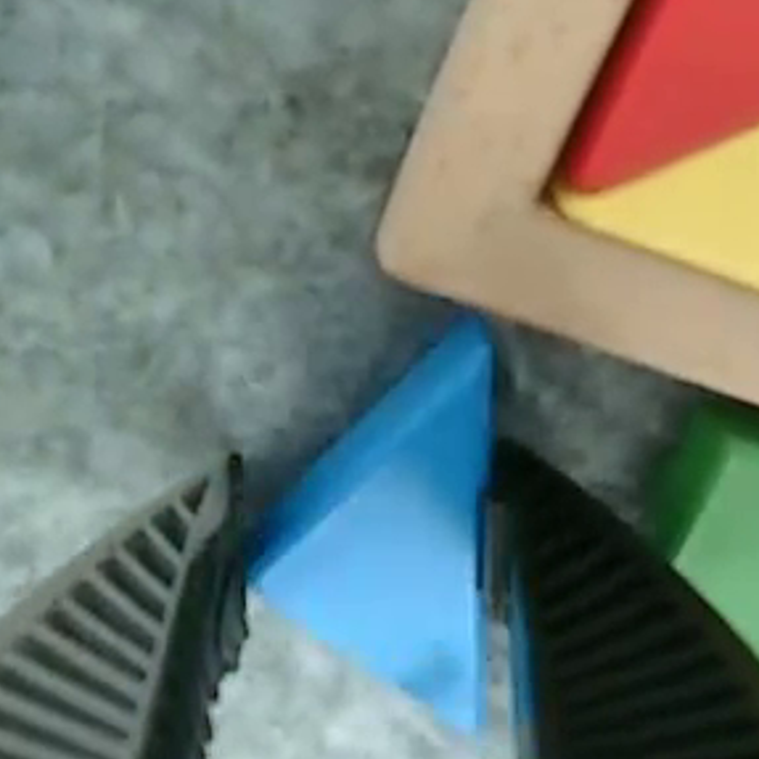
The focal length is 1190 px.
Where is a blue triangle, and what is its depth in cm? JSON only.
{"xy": [398, 538], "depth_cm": 11.3}
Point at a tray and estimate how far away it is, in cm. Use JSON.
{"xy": [530, 6], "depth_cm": 9.0}
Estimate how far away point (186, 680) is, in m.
0.096
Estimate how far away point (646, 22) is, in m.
0.091
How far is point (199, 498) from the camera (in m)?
0.113
